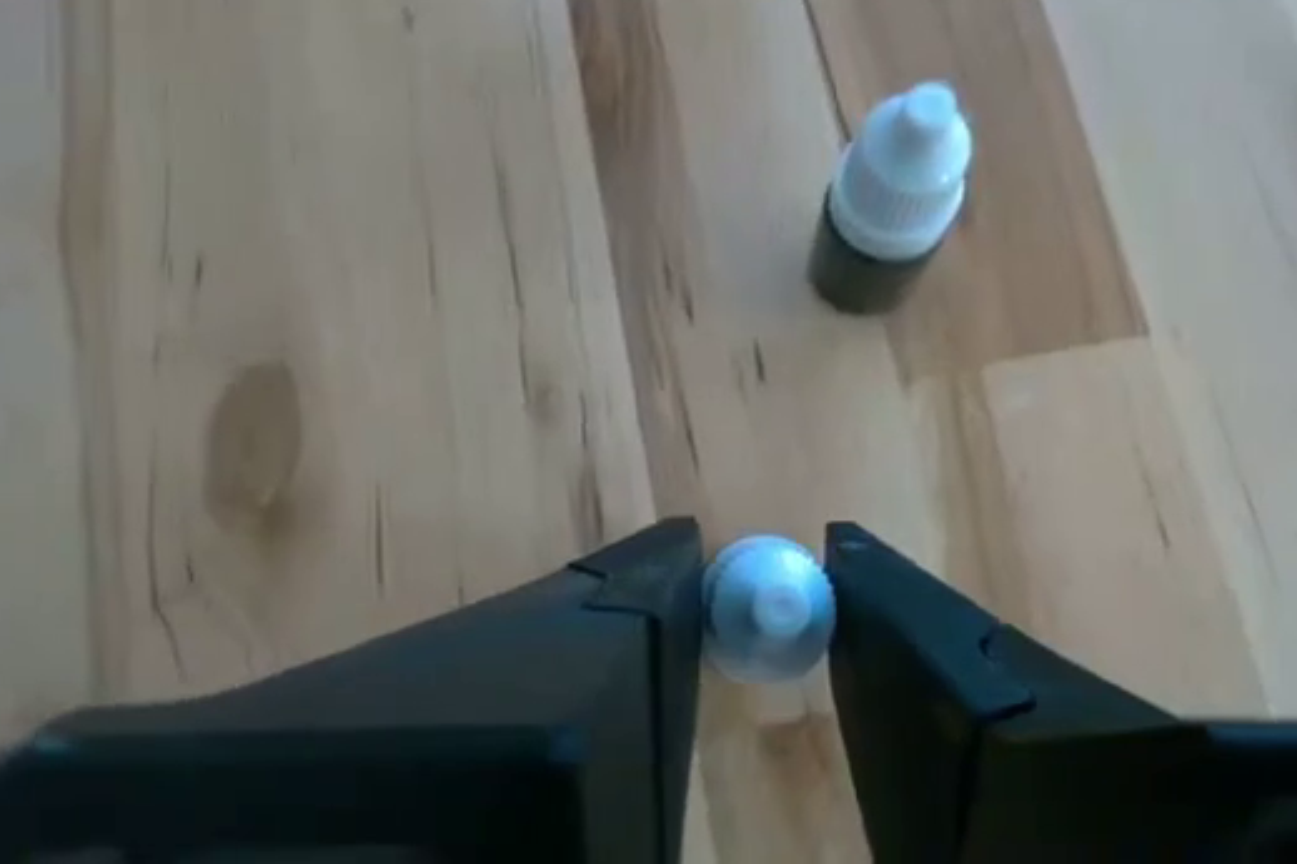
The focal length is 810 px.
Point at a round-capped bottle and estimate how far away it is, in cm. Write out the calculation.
Pixel: (767, 597)
Edges: (768, 534), (768, 682)
Size in the image = 682 − 534 = 148 px
Actual size ≈ 1.7 cm
Distance from the camera = focal length × actual size / size in the image = 810 × 1.7 / 148 = 9.3 cm
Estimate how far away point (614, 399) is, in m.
0.135
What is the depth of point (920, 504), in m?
0.130
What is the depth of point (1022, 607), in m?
0.127
